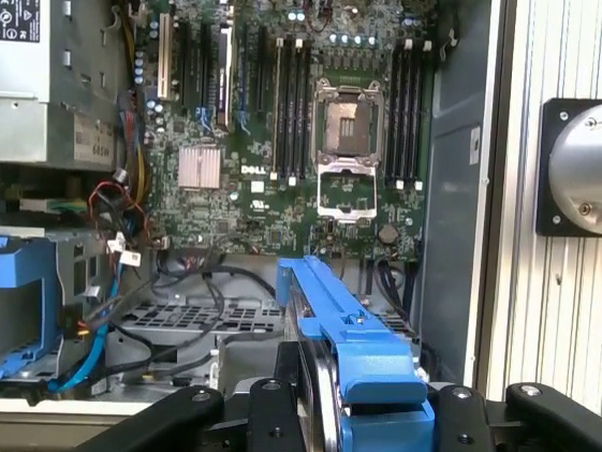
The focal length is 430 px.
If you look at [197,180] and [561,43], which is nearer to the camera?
[197,180]

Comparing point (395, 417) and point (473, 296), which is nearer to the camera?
point (395, 417)

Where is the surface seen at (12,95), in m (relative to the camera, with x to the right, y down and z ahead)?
(-0.214, -0.097, 0.310)

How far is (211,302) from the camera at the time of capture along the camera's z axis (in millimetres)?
492

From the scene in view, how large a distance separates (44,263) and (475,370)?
374 mm

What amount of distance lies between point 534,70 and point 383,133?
0.205 meters

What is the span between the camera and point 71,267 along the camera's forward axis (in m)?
0.352

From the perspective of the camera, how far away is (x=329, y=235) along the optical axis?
47.8cm

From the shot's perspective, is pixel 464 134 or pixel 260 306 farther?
pixel 260 306

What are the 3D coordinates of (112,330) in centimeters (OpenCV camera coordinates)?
(-17.9, 9.9, 39.9)

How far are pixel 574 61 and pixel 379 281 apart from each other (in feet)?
1.144

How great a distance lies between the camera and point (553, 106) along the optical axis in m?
0.503

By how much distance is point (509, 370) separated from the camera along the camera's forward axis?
52.5cm

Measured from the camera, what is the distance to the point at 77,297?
1.198ft

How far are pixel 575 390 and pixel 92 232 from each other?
59.4 centimetres

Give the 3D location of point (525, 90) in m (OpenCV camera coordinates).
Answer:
(0.266, -0.160, 0.505)

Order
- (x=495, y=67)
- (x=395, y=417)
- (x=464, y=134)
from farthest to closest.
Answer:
(x=464, y=134)
(x=495, y=67)
(x=395, y=417)

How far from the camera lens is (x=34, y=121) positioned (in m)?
0.315

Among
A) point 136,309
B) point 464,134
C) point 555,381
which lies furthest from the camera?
point 555,381

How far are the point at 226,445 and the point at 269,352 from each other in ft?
0.952

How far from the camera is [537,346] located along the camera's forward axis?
1.723 ft

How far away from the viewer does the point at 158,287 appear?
1.487 ft

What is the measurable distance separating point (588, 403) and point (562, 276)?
0.547 feet
